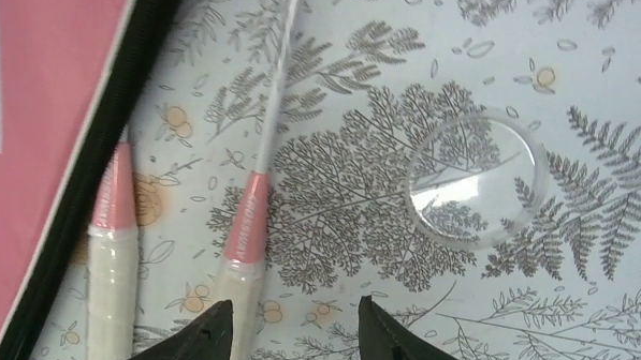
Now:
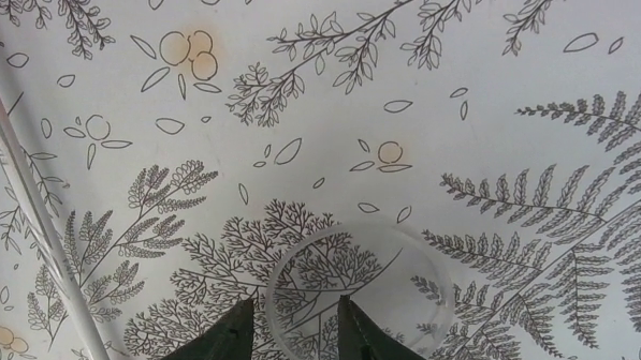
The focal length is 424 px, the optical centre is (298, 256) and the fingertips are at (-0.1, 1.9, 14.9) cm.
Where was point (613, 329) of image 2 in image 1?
[628, 268]
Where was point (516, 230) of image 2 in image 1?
[599, 167]
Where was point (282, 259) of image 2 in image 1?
[434, 130]
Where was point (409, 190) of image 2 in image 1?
[545, 109]
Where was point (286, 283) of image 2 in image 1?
[427, 150]
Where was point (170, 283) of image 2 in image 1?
[341, 119]
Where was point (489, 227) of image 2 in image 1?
[583, 157]
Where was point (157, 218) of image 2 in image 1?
[361, 62]
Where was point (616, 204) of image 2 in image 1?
out of view
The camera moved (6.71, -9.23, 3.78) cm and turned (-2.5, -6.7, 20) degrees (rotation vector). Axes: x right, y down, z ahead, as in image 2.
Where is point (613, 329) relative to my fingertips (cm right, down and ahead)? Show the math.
Match in image 1: (628, 268)
Lens distortion: small
With the camera's turn undone = (628, 268) rotated by (2.5, 6.7, -20) degrees = (696, 114)
Shift in y = 114 − 329 = -215 px
Pixels from centre = 114 − 256 = -142 px
Depth = (focal length × move down − pixels from centre × move ahead) / shift = (424 × (-9.23) − (-142) × 3.78) / (-215) = (-3913.52 − (-536.76)) / (-215) = -3376.76 / (-215) = 15.7 cm
Right of the camera ≈ 11.9 cm
Down from the camera ≈ 2.8 cm
Offset = (right, down, depth) − fingertips = (11.9, 2.8, 15.7) − (-0.1, 1.9, 14.9) = (12.0, 0.9, 0.8) cm
Between the fingers? no
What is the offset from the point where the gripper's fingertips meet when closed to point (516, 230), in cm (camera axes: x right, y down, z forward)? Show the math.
Match in image 1: (599, 167)
Lens distortion: small
With the camera's turn undone = (599, 167) rotated by (2.5, 6.7, -20) degrees = (626, 21)
Shift in y = 21 − 230 = -209 px
Pixels from centre = 21 − 256 = -235 px
Depth = (focal length × move down − pixels from centre × move ahead) / shift = (424 × (-9.23) − (-235) × 3.78) / (-209) = (-3913.52 − (-888.3)) / (-209) = -3025.22 / (-209) = 14.5 cm
Right of the camera = (x − centre x) × depth / focal length = (516 − 298) × 14.5 / 424 = 7.5 cm
Down from the camera = (y − centre y) × depth / focal length = (230 − 256) × 14.5 / 424 = -0.9 cm
Offset = (right, down, depth) − fingertips = (7.5, -0.9, 14.5) − (-0.1, 1.9, 14.9) = (7.6, -2.8, -0.4) cm
Between the fingers? no
